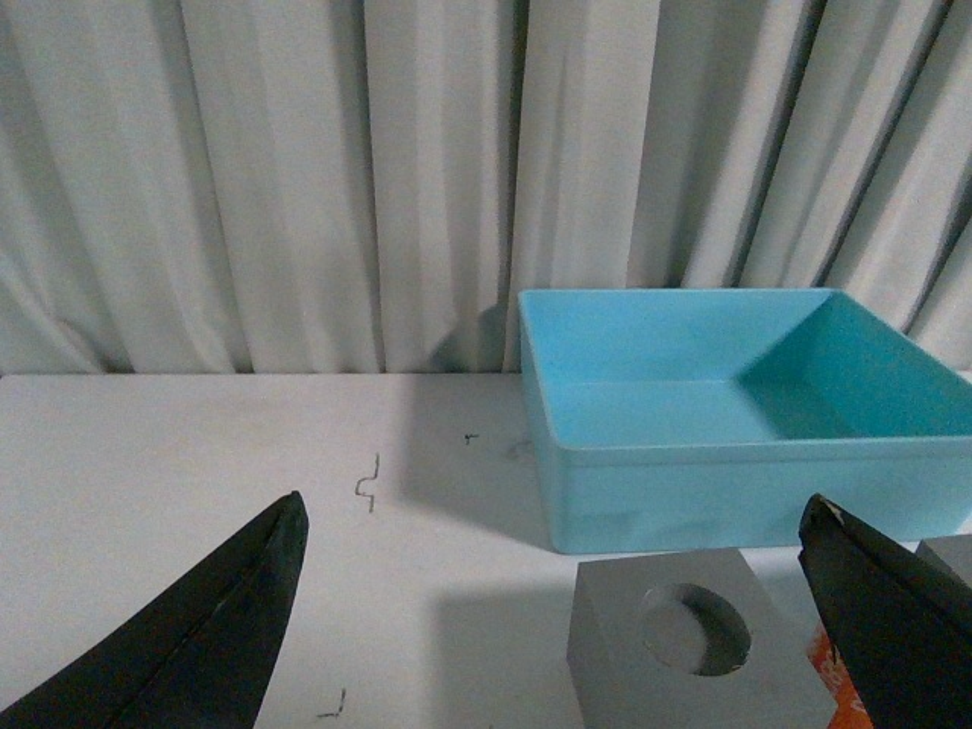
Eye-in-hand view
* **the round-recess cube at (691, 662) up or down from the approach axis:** down
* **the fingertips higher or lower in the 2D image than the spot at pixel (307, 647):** higher
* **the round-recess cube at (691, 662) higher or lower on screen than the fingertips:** lower
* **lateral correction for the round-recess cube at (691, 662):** right
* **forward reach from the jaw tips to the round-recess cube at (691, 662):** 0.099 meters
